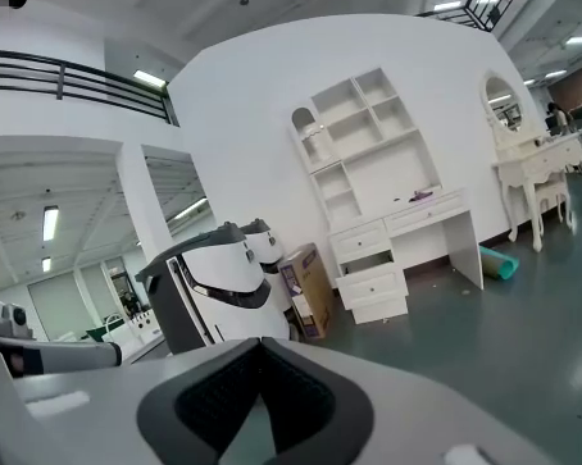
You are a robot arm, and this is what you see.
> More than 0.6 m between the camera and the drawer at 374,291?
yes
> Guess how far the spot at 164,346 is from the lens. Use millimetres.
Roughly 1178 mm.
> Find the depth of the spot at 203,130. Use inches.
I'd estimate 87.5 in.
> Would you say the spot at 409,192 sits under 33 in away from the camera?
no
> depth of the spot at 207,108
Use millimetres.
2148 mm, roughly.
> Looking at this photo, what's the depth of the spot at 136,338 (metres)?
I'd say 1.178 m.
